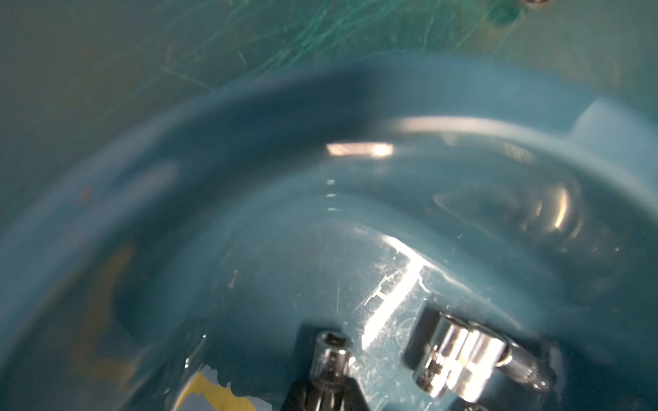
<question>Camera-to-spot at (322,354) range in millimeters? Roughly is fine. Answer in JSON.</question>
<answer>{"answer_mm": 81}</answer>
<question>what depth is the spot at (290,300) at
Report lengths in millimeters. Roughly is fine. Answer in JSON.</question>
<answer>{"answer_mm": 88}</answer>
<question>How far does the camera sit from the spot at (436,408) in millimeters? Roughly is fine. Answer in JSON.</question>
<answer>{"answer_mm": 100}</answer>
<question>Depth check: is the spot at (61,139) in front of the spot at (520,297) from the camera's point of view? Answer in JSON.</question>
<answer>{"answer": true}</answer>
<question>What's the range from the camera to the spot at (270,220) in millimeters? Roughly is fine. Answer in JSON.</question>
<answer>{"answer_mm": 84}</answer>
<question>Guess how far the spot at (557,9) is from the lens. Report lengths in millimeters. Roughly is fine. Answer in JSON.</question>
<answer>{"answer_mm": 87}</answer>
